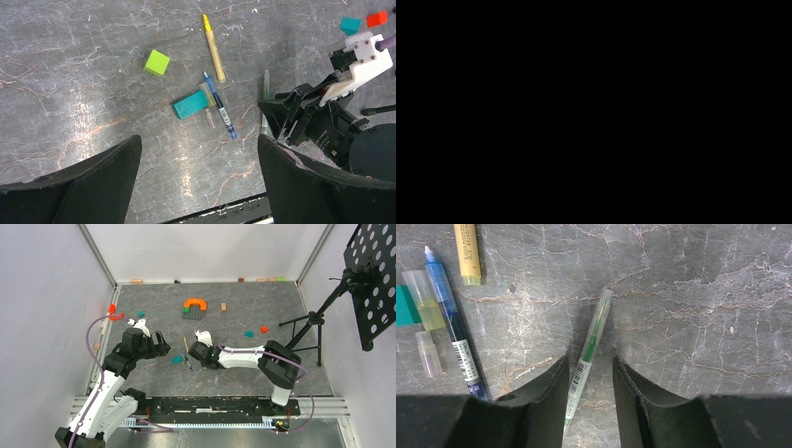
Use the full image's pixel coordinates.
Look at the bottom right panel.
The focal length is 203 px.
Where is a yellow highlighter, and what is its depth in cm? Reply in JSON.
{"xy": [467, 252], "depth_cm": 12.4}
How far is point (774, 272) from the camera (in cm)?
14.7
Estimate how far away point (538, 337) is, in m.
0.149
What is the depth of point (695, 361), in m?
0.159
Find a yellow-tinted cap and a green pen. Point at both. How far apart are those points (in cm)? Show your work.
Yellow-tinted cap: at (424, 301), depth ≈ 13.0 cm
Green pen: at (594, 333), depth ≈ 14.9 cm
Offset in the image plane ≈ 11.3 cm
Depth offset = 14.9 − 13.0 = 1.9 cm
Distance = √(offset in the image plane² + depth offset²) = √(11.3² + 1.9²) = 11.5 cm
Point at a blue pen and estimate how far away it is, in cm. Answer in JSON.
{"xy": [447, 313], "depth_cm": 13.4}
